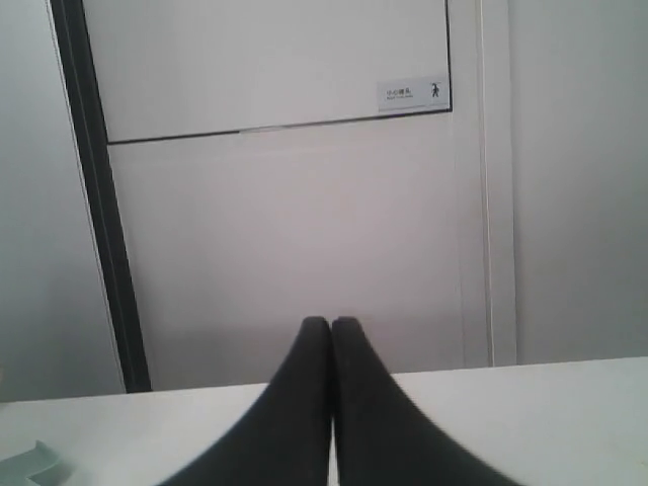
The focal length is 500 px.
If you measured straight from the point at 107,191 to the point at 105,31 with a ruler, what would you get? Approximately 32.1 centimetres.
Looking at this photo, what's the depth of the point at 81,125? The depth is 99.0 centimetres.
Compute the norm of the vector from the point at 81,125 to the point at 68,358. Roughly 48.4 centimetres in a straight line.
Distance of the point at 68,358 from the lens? I'd say 105.1 centimetres.
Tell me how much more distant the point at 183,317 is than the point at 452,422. Roughly 52.0 centimetres farther from the camera.
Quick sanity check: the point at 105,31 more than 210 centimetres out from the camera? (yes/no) No
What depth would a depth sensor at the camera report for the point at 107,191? 104.6 centimetres or so.
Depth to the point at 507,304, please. That's 112.5 centimetres.
